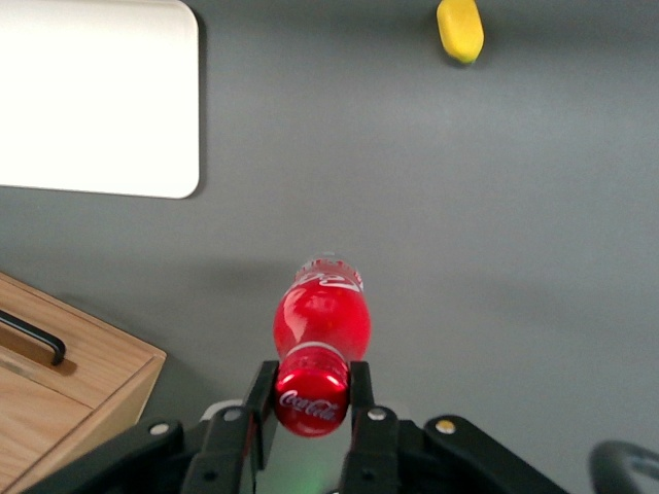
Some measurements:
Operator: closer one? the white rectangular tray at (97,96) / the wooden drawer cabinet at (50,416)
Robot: wooden drawer cabinet
